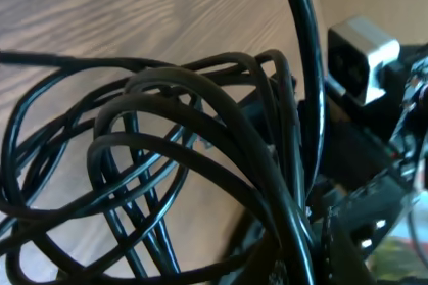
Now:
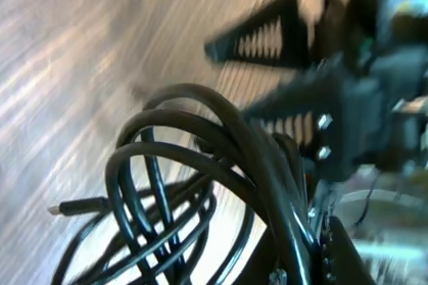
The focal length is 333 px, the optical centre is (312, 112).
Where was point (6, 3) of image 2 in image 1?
[49, 11]
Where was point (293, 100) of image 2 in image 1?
moved
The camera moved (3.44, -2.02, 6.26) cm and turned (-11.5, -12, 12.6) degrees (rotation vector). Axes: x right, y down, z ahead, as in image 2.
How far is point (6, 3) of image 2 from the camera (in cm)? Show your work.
In image 1: (49, 11)
Lens distortion: too large to triangulate
Estimated depth ≈ 22.2 cm
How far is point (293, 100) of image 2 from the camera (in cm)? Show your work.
In image 1: it moved, so can't triangulate
Estimated depth ≈ 15.2 cm
